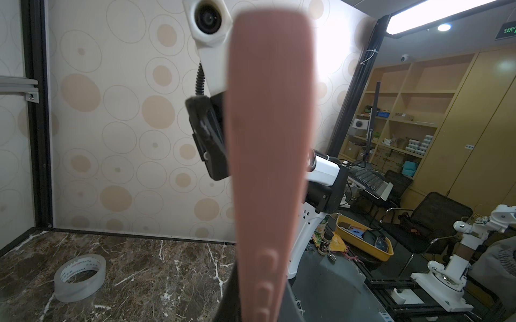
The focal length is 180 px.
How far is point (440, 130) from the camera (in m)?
2.732
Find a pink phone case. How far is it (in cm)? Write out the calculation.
Location: (275, 188)
Opposite edges: (229, 165), (307, 166)
Size in the image = √((307 - 229)² + (166 - 165)²) = 78 px
Real size ≈ 2.2 cm
Depth = focal length × real size / size in the image = 180 × 2.2 / 78 = 5.1 cm
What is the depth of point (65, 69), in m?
0.538
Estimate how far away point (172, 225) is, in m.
0.762
